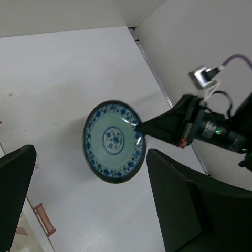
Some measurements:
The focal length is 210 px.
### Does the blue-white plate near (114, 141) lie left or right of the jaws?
right

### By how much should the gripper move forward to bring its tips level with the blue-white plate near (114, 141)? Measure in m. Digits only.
0.150

